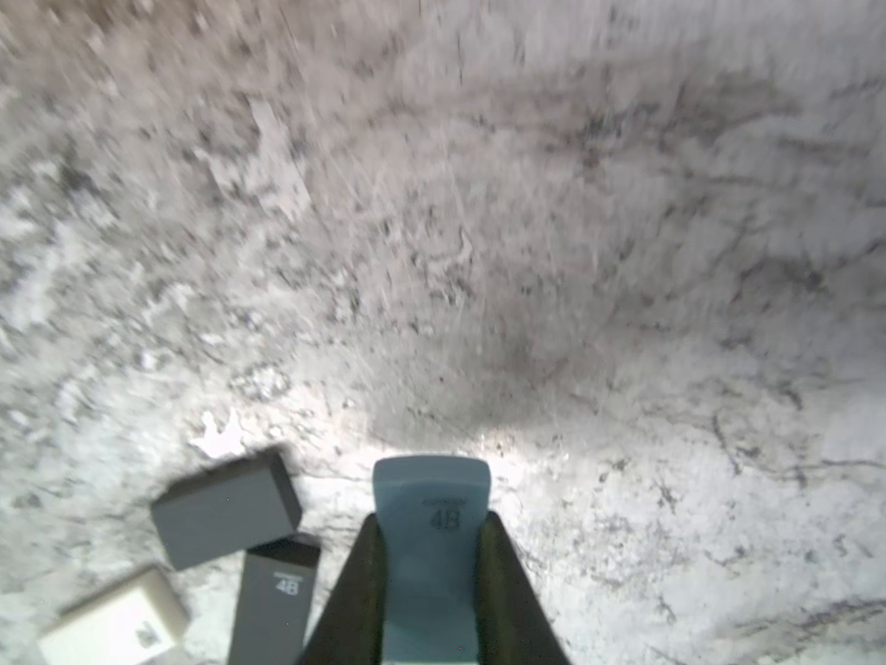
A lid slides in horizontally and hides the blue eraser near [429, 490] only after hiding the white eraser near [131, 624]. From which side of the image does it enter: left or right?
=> left
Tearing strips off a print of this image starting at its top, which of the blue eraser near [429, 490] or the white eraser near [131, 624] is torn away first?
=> the blue eraser
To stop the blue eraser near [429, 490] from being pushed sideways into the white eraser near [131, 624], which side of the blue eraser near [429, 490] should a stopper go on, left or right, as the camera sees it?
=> left
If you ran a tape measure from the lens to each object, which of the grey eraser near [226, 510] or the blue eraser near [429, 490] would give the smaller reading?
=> the blue eraser
